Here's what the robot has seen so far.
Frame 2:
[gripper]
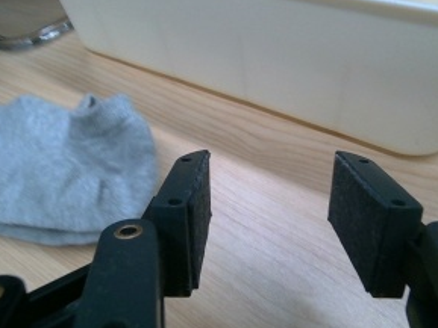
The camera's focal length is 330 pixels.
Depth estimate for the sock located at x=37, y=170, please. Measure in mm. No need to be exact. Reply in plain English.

The camera's distance to the sock located at x=37, y=170 comes out to 172 mm.

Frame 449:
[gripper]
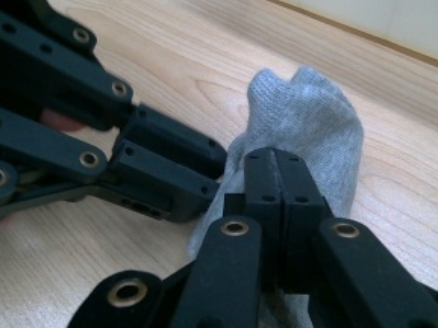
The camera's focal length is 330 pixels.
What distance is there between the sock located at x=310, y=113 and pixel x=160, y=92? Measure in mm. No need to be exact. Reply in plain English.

The Euclidean distance from the sock located at x=310, y=113 to pixel x=160, y=92 measures 108 mm.

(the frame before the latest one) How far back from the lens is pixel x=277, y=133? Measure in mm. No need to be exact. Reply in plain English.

Along the camera's viewing axis, pixel x=277, y=133 is 186 mm out.

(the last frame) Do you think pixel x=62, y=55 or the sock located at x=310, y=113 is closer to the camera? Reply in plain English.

Between pixel x=62, y=55 and the sock located at x=310, y=113, the lens is nearest to the sock located at x=310, y=113.

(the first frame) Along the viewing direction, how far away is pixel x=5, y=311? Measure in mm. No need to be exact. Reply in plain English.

Pixel x=5, y=311 is at a depth of 51 mm.

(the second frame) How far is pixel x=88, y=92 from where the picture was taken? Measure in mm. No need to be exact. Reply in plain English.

The picture puts pixel x=88, y=92 at a depth of 109 mm.

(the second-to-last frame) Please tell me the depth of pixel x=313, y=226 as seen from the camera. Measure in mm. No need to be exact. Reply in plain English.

The picture puts pixel x=313, y=226 at a depth of 144 mm.

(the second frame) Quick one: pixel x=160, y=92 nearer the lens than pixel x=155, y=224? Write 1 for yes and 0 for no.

0

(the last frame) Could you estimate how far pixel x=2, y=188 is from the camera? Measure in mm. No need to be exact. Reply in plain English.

In camera coordinates, pixel x=2, y=188 has a depth of 83 mm.

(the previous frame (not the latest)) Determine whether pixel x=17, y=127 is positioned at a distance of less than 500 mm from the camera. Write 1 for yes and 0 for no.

1

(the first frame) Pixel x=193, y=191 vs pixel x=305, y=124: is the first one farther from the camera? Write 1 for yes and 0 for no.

0

